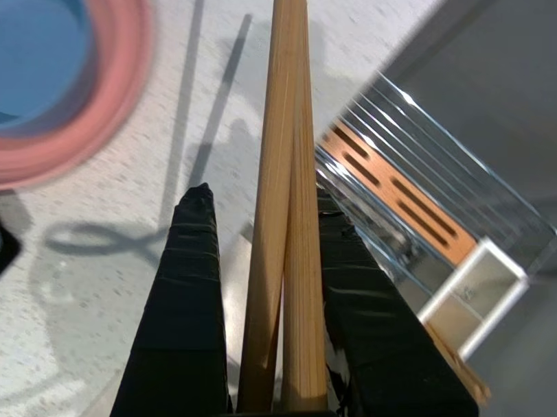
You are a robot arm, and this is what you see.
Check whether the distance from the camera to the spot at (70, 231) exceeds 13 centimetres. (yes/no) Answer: yes
